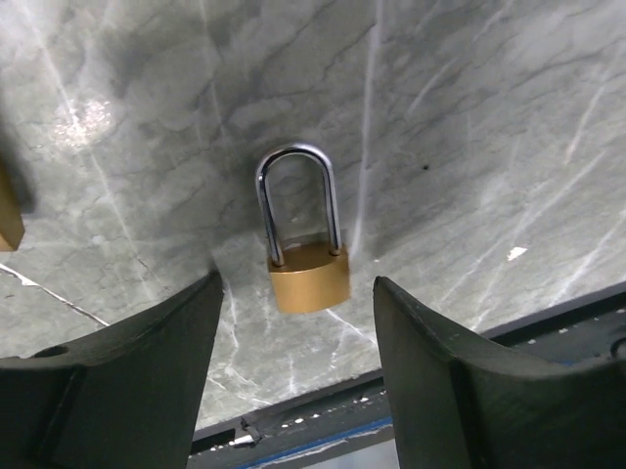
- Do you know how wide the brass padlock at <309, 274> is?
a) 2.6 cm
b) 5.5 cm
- a)
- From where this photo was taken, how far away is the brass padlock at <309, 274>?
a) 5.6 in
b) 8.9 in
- a)
